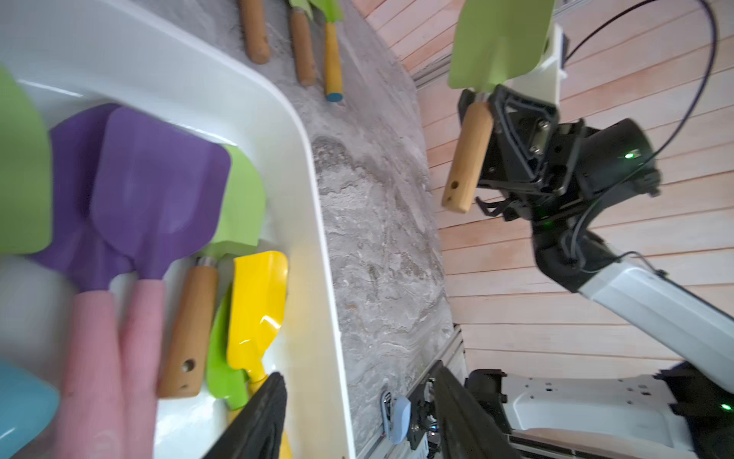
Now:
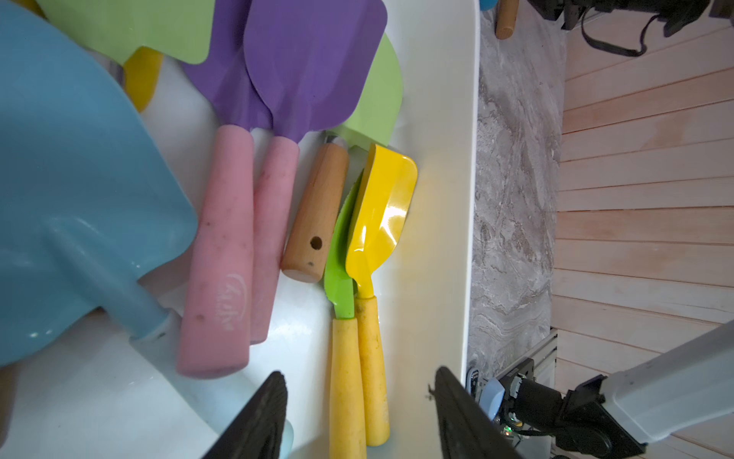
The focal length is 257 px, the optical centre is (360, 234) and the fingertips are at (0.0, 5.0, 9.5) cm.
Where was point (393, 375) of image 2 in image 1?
[299, 437]
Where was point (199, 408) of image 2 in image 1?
out of view
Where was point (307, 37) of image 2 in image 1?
[158, 190]
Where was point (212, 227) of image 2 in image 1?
[75, 397]
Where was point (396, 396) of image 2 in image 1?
[304, 455]
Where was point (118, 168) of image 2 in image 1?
out of view
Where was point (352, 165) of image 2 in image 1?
[224, 273]
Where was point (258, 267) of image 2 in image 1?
[131, 407]
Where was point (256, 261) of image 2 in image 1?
[128, 404]
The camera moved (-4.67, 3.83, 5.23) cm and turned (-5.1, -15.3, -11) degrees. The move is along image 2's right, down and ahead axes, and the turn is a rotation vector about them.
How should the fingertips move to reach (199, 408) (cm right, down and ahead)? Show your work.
Same point in image 1: out of view, so can't triangulate
Depth ≈ 10.5 cm
Right of the camera ≈ -6.6 cm
Down from the camera ≈ 6.6 cm
From the fingertips = (right, down, depth) - fingertips = (-6.6, 6.6, 10.5) - (0.0, 5.0, 9.5) = (-6.6, 1.6, 1.0) cm
If I closed now, would that point be between the fingertips? no
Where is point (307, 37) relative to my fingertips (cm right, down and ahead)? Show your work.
Same point in image 1: (158, 190)
Lens distortion: small, but non-square pixels can throw off triangulation
Depth ≈ 13.7 cm
Right of the camera ≈ -2.8 cm
Down from the camera ≈ -9.9 cm
From the fingertips = (right, down, depth) - fingertips = (-2.8, -9.9, 13.7) - (0.0, 5.0, 9.5) = (-2.8, -14.9, 4.2) cm
If I closed now, would that point be between the fingertips? no
